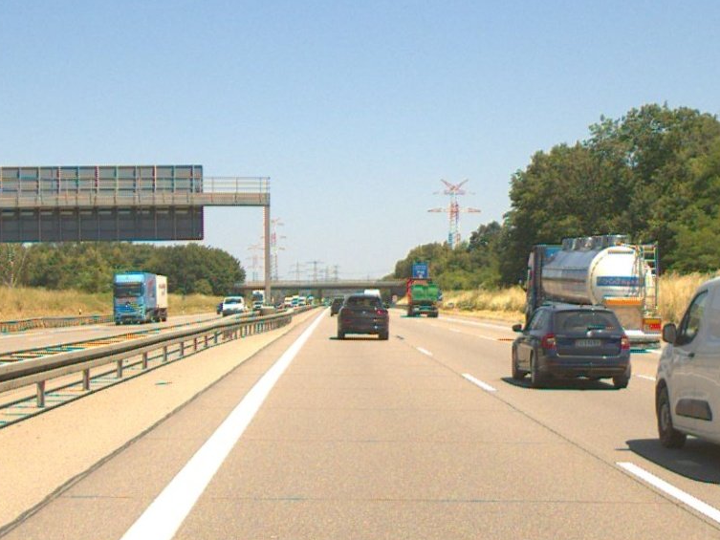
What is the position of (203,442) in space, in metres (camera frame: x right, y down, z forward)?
(-1.69, 1.77, 16.60)

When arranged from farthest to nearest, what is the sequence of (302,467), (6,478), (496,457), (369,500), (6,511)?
(496,457) → (302,467) → (6,478) → (369,500) → (6,511)

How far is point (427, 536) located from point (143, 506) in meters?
2.45

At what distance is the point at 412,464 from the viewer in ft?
47.6

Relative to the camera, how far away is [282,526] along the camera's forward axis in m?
10.5

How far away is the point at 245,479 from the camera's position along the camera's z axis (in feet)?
43.6

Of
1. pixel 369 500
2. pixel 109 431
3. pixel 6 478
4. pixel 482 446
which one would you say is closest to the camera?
pixel 369 500

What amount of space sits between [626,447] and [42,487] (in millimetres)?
6640

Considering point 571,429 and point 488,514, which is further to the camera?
point 571,429

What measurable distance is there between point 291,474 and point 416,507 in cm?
253

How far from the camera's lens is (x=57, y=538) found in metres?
9.90

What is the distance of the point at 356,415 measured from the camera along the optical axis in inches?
814

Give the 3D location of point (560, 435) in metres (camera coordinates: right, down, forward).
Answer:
(2.35, 1.84, 18.00)

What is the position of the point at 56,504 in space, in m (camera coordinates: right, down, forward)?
(-2.28, 1.68, 11.61)

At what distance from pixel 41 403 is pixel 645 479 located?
10621mm

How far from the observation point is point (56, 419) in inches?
775

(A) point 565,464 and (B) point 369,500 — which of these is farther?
(A) point 565,464

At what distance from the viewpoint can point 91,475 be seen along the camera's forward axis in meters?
13.4

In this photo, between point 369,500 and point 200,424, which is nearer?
point 369,500

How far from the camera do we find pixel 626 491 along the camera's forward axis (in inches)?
498

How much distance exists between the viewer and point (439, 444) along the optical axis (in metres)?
16.6

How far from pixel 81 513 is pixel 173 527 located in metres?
0.92

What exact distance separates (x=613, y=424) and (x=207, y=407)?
583 cm
